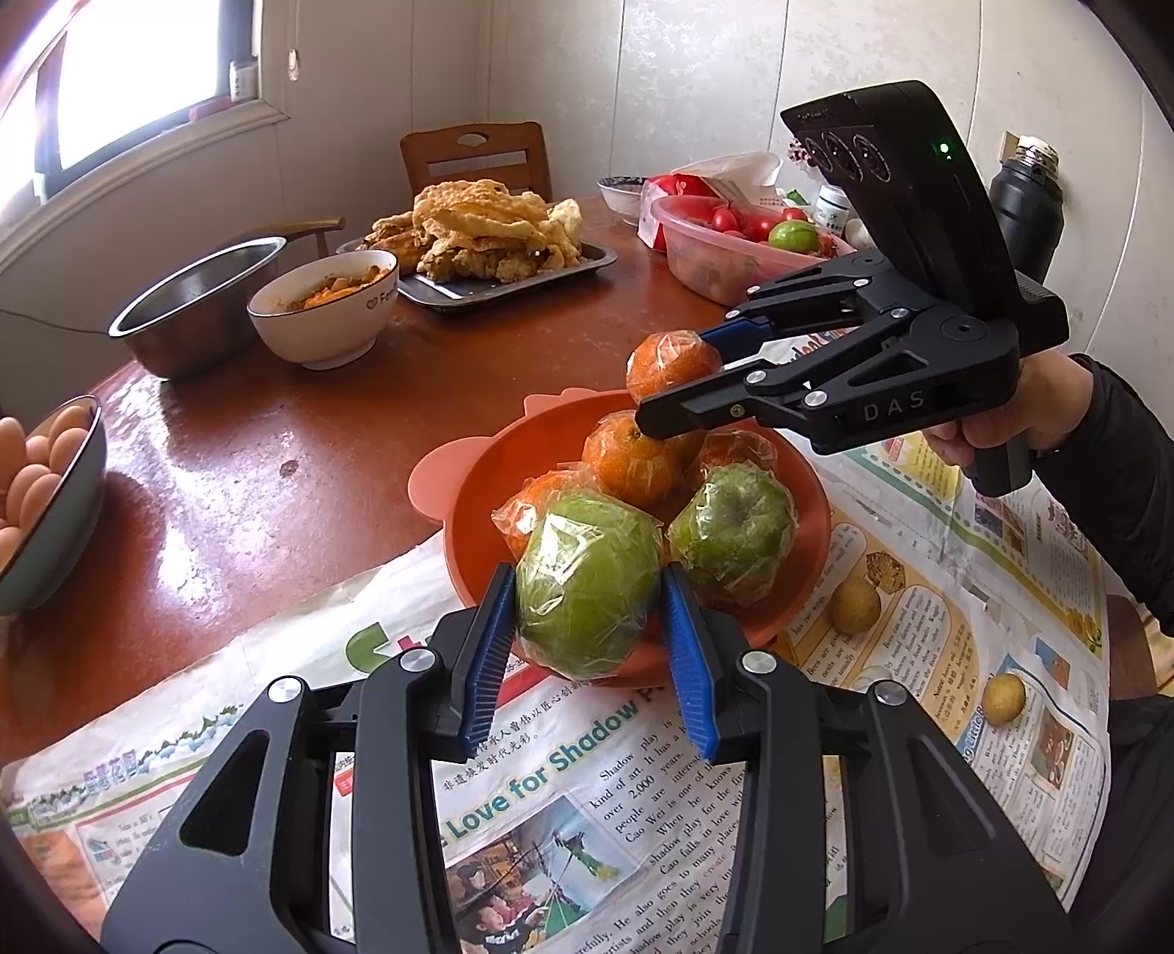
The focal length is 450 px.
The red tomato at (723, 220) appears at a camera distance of 401 millimeters.
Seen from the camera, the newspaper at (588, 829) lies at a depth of 104 millimeters.
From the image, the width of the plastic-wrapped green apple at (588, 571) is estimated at 34 millimeters.
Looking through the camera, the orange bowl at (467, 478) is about 170 millimeters away.
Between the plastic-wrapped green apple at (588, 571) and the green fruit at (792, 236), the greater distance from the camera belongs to the green fruit.
